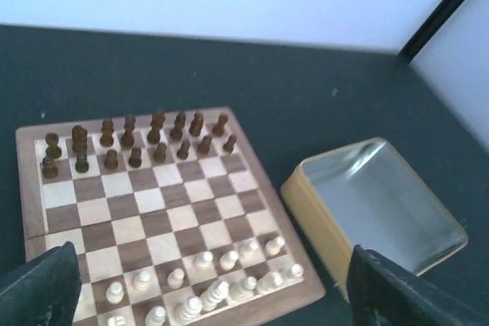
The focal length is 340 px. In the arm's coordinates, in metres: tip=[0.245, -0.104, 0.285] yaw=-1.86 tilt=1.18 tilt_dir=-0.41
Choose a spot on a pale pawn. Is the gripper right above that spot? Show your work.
Pale pawn: pixel (155, 316)
Spot straight below the gripper: below the picture
Gap right in the picture ≈ 0.015 m
Gap up in the picture ≈ 0.048 m
Picture right, in the arm's axes = (cos(yaw), sin(yaw)) = (cos(-1.86), sin(-1.86)) = (-0.285, -0.958)
Picture up, in the arm's axes = (-sin(yaw), cos(yaw)) = (0.958, -0.285)
Move = gap right * picture right + gap up * picture up = 0.015 * (-0.285, -0.958) + 0.048 * (0.958, -0.285) = (0.042, -0.028) m
New position = tip + move = (0.245, -0.104) + (0.042, -0.028) = (0.287, -0.132) m
Length of the move = sqrt(0.042^2 + (-0.028)^2) = 0.050 m
Lined up (within 0.02 m)? 0.050 >= 0.02, so no
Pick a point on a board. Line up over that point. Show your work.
Board: pixel (130, 220)
Spot straight below the gripper: below the picture
Gap right in the picture ≈ -0.023 m
Gap up in the picture ≈ 0.143 m
Picture right, in the arm's axes = (cos(yaw), sin(yaw)) = (cos(-1.86), sin(-1.86)) = (-0.285, -0.958)
Picture up, in the arm's axes = (-sin(yaw), cos(yaw)) = (0.958, -0.285)
Move = gap right * picture right + gap up * picture up = -0.023 * (-0.285, -0.958) + 0.143 * (0.958, -0.285) = (0.144, -0.019) m
New position = tip + move = (0.245, -0.104) + (0.144, -0.019) = (0.389, -0.123) m
Length of the move = sqrt(0.144^2 + (-0.019)^2) = 0.145 m
Lined up before moving (within 0.02 m)? 0.145 >= 0.02, so no
